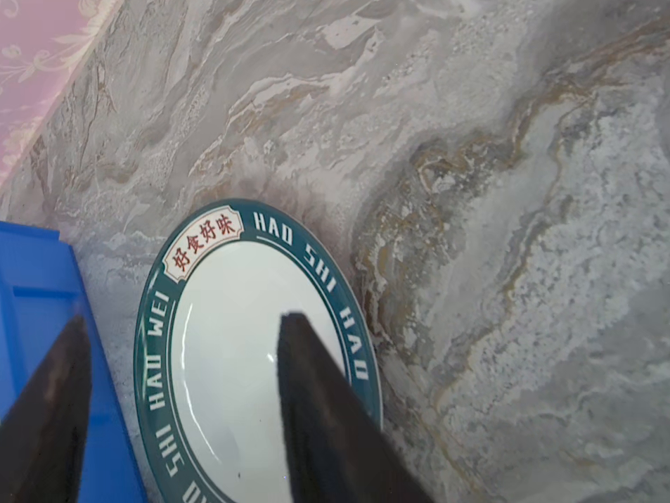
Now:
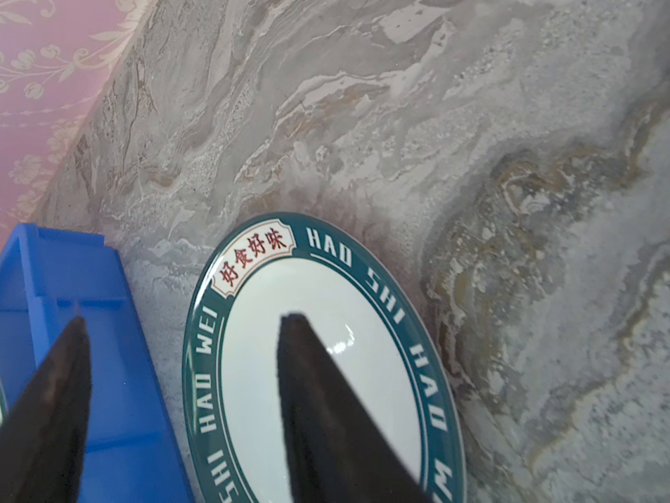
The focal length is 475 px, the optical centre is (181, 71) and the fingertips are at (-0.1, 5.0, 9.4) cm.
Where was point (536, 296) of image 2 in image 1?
[442, 261]
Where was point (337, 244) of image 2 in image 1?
[280, 225]
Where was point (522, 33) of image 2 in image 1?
[436, 41]
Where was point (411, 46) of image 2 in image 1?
[348, 51]
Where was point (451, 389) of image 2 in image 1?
[372, 345]
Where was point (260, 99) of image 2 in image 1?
[215, 99]
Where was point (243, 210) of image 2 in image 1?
[196, 201]
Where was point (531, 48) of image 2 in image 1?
[443, 55]
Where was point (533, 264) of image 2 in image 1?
[441, 234]
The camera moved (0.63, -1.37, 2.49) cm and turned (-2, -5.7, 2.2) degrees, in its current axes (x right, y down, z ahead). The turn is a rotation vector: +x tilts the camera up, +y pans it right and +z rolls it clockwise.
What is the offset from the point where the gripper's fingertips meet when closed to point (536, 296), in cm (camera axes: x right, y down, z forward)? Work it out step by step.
In image 1: (442, 261)
Lens distortion: small
With the camera's turn undone = (442, 261) rotated by (2, 5.7, -2.2) degrees = (511, 242)
Parallax in y = 242 − 296 = -54 px
Pixels from centre = 242 − 71 = 171 px
Depth = (focal length × move down − pixels from centre × move ahead) ÷ parallax = (475 × (-1.37) − 171 × 2.49) ÷ (-54) = (-650.75 − 425.79) ÷ (-54) = -1076.54 ÷ (-54) = 19.9 cm
Right of the camera ≈ 14.8 cm
Down from the camera ≈ 8.9 cm
Offset = (right, down, depth) − fingertips = (14.8, 8.9, 19.9) − (-0.1, 5.0, 9.4) = (14.9, 3.9, 10.5) cm
Between the fingers? no
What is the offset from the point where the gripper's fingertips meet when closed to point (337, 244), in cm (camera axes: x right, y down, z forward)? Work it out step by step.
In image 1: (280, 225)
Lens distortion: small
With the camera's turn undone = (280, 225) rotated by (2, 5.7, -2.2) degrees = (335, 206)
Parallax in y = 206 − 244 = -38 px
Pixels from centre = 206 − 71 = 135 px
Depth = (focal length × move down − pixels from centre × move ahead) ÷ parallax = (475 × (-1.37) − 135 × 2.49) ÷ (-38) = (-650.75 − 336.15) ÷ (-38) = -986.9 ÷ (-38) = 26.0 cm
Right of the camera ≈ 8.6 cm
Down from the camera ≈ 8.9 cm
Offset = (right, down, depth) − fingertips = (8.6, 8.9, 26.0) − (-0.1, 5.0, 9.4) = (8.7, 3.9, 16.6) cm
Between the fingers? no
